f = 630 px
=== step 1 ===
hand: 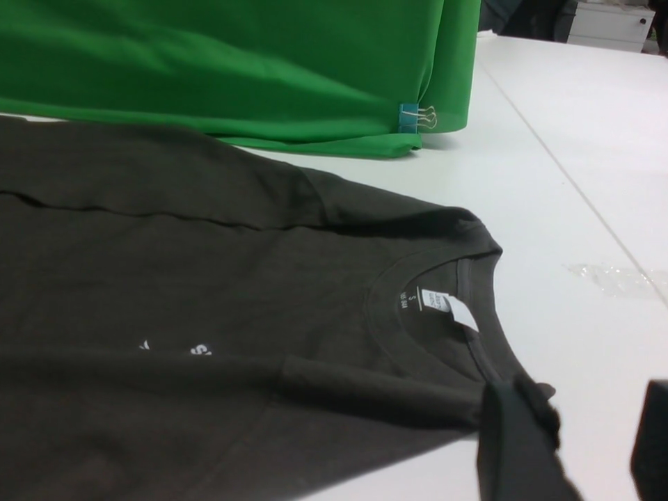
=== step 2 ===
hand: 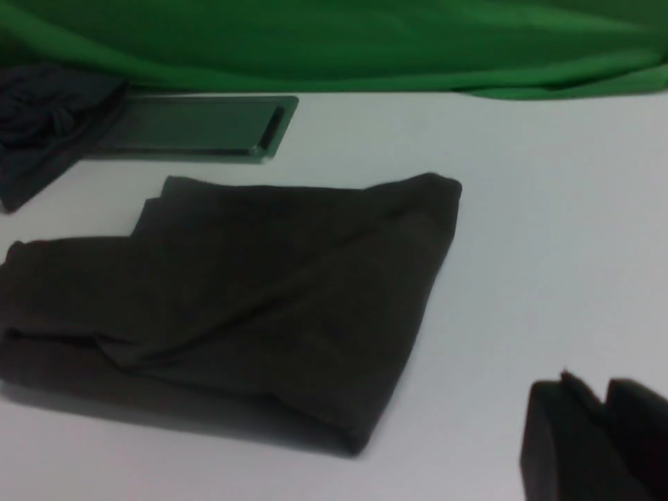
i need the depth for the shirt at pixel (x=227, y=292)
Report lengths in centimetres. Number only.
50.4
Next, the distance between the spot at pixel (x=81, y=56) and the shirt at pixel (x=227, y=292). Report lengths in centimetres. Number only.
43.1
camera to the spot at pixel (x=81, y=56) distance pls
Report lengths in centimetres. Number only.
76.8
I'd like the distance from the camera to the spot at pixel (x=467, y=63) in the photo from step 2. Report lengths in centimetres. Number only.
66.5
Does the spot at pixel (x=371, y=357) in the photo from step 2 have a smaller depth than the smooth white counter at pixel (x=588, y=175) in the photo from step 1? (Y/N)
Y
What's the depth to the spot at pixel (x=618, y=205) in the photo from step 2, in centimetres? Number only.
52.6
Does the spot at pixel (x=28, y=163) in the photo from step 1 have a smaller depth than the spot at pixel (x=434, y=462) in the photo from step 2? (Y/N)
N
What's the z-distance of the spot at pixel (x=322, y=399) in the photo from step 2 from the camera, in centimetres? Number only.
40.7
